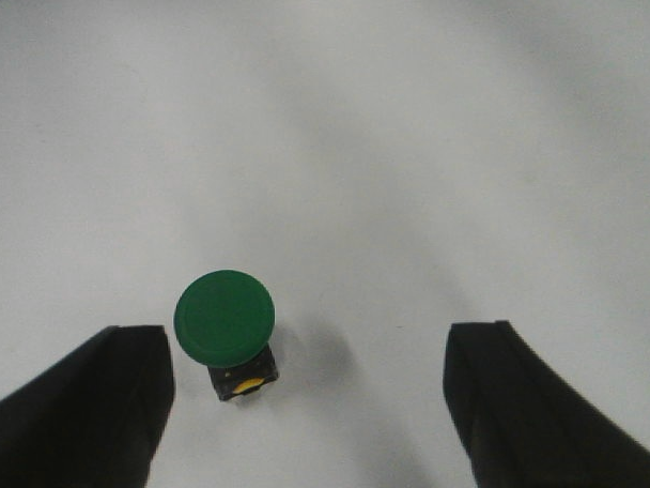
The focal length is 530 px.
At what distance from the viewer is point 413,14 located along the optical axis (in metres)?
0.387

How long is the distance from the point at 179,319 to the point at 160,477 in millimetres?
94

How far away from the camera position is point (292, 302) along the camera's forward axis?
28.3 centimetres

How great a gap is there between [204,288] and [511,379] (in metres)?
0.135

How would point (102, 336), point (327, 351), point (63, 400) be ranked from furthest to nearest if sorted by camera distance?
1. point (327, 351)
2. point (102, 336)
3. point (63, 400)

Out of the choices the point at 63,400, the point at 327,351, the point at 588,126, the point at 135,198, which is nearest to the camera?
the point at 63,400

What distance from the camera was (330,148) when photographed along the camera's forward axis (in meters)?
0.327

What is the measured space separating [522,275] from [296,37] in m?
0.220

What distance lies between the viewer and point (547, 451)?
75 mm

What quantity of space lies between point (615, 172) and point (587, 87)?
69 mm

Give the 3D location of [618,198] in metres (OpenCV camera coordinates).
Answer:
(0.172, -0.027, 0.321)

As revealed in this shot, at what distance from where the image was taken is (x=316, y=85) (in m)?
0.350

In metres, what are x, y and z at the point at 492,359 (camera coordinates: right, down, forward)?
(0.029, 0.020, 0.096)

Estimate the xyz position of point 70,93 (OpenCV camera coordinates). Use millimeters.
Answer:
(-166, -98, 338)

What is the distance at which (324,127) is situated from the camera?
33.4 centimetres

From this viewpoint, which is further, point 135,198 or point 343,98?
point 343,98

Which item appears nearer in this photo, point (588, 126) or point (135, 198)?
point (135, 198)

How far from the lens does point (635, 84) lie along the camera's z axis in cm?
36.3

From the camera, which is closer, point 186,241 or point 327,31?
point 186,241

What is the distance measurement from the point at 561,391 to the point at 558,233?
0.792 feet

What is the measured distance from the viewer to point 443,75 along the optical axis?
0.359m

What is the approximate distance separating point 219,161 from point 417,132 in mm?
125

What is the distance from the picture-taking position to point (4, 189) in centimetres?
30.3
